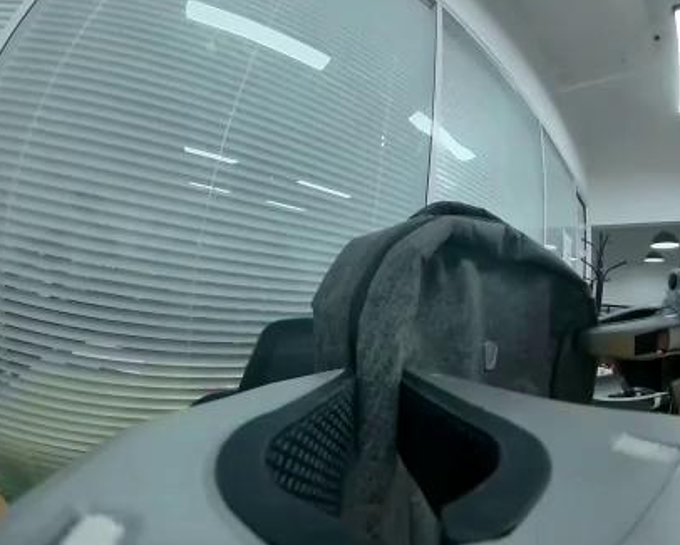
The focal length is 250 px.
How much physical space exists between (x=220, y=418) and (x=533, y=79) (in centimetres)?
235.7

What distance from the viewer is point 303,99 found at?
49.5cm

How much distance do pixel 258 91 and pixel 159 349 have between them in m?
0.54

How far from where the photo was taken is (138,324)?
38.9 centimetres

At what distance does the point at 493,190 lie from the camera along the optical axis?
2.886 feet

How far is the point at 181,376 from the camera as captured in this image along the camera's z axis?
431 millimetres

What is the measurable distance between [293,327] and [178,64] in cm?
55.0

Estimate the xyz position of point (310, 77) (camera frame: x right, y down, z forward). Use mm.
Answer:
(-79, -449, 494)

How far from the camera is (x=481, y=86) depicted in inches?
32.95

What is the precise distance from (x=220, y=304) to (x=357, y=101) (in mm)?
571

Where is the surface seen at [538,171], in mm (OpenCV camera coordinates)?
(1181, -591, 1172)

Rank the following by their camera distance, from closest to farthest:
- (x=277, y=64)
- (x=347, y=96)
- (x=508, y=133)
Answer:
(x=277, y=64) < (x=347, y=96) < (x=508, y=133)

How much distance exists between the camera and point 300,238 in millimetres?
527

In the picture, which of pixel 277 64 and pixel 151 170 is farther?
pixel 277 64

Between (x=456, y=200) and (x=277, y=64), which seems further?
(x=456, y=200)

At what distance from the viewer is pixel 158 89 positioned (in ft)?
1.16

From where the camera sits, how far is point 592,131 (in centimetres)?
181.7

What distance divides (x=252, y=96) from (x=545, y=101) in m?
2.23

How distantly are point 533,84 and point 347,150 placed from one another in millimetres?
1840

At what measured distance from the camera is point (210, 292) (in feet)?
1.47

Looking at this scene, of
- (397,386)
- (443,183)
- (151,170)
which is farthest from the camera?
(443,183)

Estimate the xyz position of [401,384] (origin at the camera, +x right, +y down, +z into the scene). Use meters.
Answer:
(0.023, 0.044, 0.094)

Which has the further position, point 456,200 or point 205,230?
point 456,200
